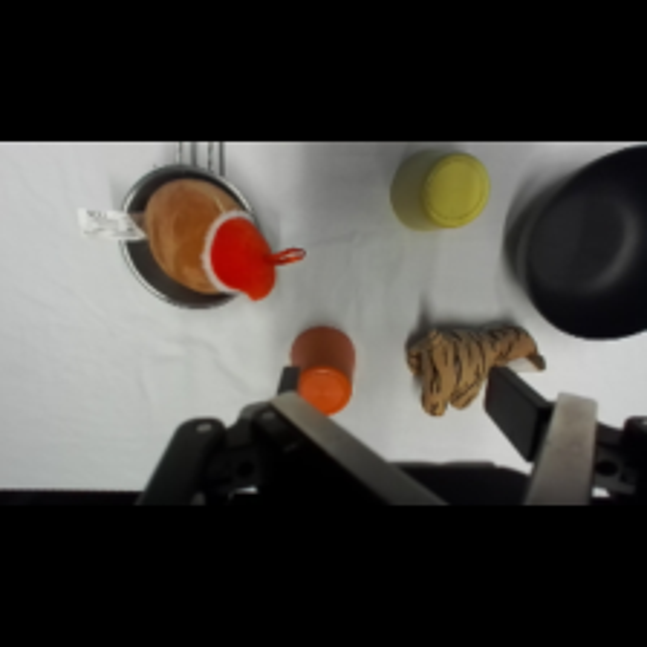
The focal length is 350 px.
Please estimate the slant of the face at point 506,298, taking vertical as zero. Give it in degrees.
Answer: 90
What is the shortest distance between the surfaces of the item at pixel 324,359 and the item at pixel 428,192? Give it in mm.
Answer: 133
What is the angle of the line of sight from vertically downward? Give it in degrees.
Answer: 19
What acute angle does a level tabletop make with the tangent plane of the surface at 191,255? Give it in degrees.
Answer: 20
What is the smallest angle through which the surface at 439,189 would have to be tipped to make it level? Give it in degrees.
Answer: 3
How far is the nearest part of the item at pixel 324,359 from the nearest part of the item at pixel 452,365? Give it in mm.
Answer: 60
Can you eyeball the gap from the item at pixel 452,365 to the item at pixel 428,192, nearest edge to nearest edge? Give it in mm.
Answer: 99
